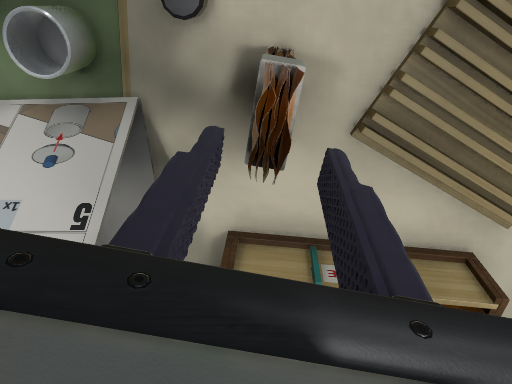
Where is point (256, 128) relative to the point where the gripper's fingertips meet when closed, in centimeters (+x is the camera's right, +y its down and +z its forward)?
(-0.9, -2.0, 1.9)

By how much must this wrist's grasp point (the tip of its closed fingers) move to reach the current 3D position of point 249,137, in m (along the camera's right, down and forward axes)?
(-0.014, -0.017, 0.040)

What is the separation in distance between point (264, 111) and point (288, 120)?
0.069ft

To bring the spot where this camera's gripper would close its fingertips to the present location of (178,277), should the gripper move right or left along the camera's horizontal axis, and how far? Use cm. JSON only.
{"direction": "left", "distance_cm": 2.6}

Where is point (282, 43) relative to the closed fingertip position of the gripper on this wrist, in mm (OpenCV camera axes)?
(13, -107, 99)

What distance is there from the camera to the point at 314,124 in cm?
33.8

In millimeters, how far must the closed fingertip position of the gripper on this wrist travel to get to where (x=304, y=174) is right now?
161

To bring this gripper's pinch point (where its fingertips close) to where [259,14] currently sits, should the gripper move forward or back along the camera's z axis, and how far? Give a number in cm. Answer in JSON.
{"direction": "forward", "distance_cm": 9.0}

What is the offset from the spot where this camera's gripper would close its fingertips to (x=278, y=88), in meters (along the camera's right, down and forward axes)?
(0.004, -0.042, 0.007)

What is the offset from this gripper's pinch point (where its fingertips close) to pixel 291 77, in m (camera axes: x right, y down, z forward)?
(0.013, -0.052, 0.019)

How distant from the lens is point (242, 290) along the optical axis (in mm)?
74

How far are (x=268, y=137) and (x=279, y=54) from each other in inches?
3.37

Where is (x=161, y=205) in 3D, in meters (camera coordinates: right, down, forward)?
(-0.031, 0.004, 0.117)

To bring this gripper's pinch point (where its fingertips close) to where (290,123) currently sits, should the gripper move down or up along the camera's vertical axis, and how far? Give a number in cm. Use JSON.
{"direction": "up", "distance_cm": 2.3}

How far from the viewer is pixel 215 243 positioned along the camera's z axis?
0.409 m

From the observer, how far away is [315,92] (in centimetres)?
32.4

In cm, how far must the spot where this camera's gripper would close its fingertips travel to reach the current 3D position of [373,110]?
15.1

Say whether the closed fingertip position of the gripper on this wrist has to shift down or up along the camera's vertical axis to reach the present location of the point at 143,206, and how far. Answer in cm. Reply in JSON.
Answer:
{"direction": "down", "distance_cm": 2.5}

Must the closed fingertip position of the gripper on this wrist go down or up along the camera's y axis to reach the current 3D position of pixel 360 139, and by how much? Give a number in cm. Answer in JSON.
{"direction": "up", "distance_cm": 2.9}

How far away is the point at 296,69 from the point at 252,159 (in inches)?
2.51
